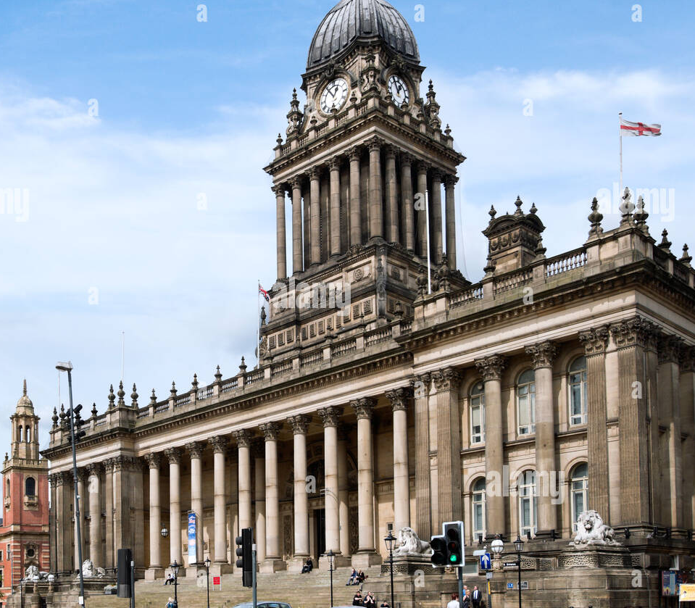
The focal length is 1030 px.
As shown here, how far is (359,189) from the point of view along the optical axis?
3160 inches

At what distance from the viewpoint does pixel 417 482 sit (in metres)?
56.2

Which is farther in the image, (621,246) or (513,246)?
(513,246)

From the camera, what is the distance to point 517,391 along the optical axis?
53584mm

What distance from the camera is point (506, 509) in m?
52.4

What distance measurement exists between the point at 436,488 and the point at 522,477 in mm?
4990

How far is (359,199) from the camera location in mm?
79816

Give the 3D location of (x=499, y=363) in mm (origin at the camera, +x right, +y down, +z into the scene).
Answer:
(7817, 3061, 53088)

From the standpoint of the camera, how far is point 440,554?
1066 inches

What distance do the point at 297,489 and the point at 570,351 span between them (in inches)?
913

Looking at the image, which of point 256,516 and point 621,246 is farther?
point 256,516

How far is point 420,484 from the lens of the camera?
5597 cm

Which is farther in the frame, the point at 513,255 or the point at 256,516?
the point at 256,516

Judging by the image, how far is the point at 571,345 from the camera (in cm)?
5091

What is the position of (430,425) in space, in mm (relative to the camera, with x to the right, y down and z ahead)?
(4517, 6667, 56289)

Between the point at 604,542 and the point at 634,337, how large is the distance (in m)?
9.38

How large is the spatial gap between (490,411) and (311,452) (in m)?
21.7

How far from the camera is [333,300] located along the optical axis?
77.5m

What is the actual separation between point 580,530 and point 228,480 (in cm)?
3769

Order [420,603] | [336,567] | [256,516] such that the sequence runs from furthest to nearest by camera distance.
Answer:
[256,516] → [336,567] → [420,603]

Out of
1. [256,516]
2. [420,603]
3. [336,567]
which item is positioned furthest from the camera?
[256,516]

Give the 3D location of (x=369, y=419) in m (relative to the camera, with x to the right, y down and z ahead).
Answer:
(1.31, 7.02, 62.17)

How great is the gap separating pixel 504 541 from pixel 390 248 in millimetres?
29473
